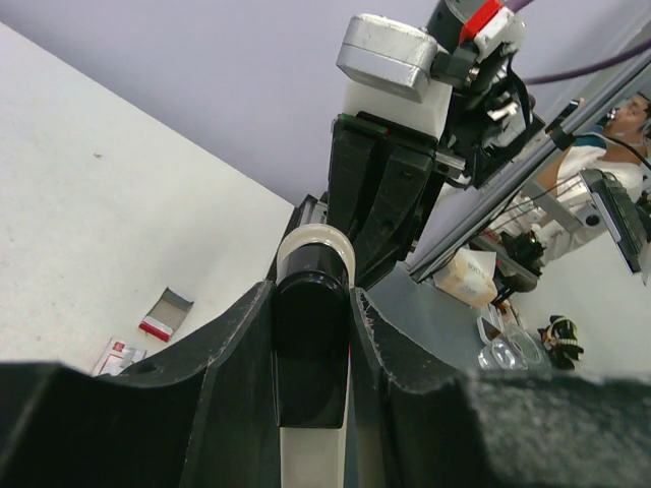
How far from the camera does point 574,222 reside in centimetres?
80.8

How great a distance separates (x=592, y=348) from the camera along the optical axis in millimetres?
2360

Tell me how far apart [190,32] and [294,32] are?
186 mm

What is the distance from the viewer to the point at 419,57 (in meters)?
0.174

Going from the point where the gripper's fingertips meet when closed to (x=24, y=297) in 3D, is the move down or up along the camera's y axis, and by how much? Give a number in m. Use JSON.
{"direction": "down", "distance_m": 0.034}

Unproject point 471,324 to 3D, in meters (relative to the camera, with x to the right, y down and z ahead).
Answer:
(0.339, 0.175, 0.914)

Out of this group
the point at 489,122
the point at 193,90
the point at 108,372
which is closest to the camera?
the point at 489,122

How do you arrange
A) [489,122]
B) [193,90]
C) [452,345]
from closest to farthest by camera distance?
[489,122] < [193,90] < [452,345]

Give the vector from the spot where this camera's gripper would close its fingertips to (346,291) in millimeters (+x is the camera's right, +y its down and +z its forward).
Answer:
(13, -3, -16)

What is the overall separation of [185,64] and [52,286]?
481 millimetres

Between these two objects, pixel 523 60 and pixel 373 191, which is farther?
pixel 523 60

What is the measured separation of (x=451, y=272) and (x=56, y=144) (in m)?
0.777

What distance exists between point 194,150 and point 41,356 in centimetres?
47.1

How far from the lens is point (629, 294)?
7.659 ft

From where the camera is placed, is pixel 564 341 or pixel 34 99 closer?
pixel 34 99

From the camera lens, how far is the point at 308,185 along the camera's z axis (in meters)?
0.843

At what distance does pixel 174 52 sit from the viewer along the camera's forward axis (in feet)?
2.363

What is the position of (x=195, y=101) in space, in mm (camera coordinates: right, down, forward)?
(-246, -284, 767)

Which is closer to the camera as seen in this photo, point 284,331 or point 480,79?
point 284,331

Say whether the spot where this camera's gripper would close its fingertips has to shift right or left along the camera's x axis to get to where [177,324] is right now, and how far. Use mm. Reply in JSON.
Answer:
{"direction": "left", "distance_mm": 176}

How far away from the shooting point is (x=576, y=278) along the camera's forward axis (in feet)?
8.747

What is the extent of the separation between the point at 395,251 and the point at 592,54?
2.095ft

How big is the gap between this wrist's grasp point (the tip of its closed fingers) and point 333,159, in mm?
106

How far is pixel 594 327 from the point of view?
241.2 centimetres

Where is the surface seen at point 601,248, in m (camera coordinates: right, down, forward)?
(1.837, 0.000, 2.611)

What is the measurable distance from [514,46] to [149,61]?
27.81 inches

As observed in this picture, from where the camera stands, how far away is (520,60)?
2.203 feet
